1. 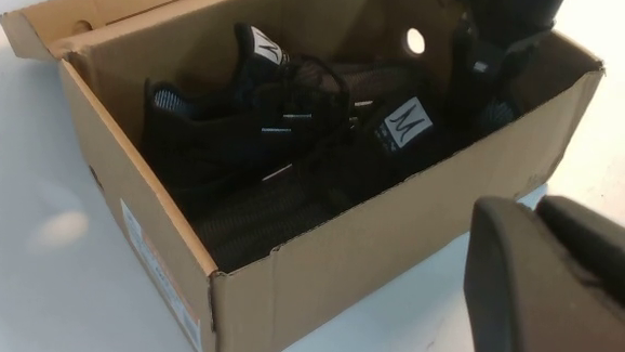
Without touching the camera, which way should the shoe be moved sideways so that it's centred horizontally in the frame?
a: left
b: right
b
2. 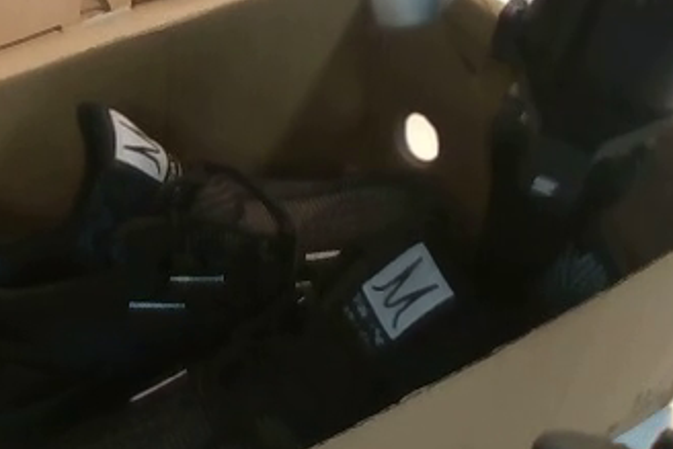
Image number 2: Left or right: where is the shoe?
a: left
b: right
a
